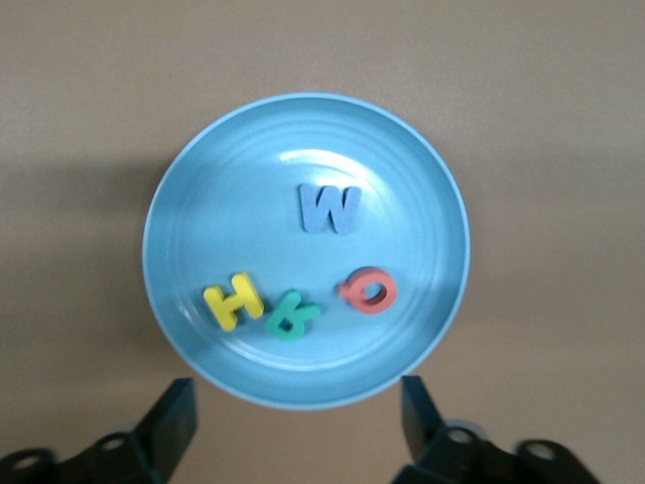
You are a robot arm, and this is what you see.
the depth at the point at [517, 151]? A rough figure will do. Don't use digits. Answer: Twenty-six centimetres
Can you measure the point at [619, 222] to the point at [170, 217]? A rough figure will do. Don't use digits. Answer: Thirty-one centimetres
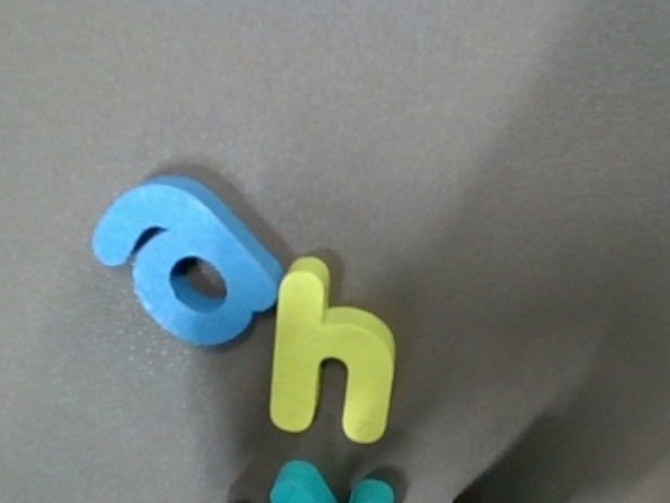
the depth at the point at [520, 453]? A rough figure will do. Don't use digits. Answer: Fifteen centimetres
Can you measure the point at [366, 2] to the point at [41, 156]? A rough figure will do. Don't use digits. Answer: Seven centimetres
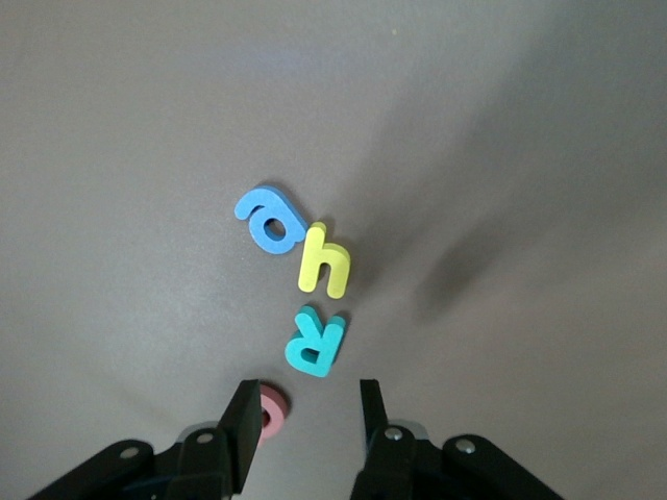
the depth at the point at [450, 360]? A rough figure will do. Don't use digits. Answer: Twenty-one centimetres
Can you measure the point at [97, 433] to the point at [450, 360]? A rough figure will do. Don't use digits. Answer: Twenty-three centimetres
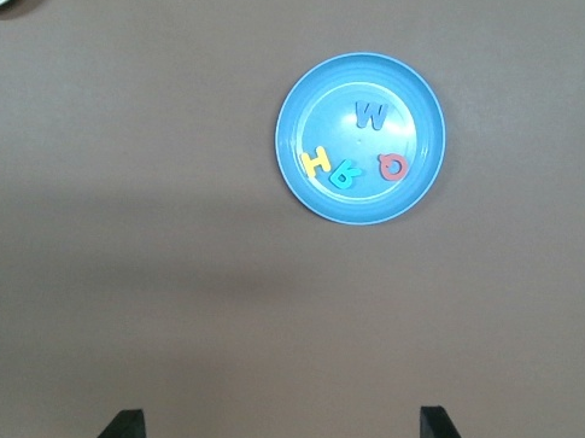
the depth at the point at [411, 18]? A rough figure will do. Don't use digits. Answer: Fifty-five centimetres
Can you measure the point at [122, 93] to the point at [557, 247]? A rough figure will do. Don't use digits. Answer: Fifty-seven centimetres
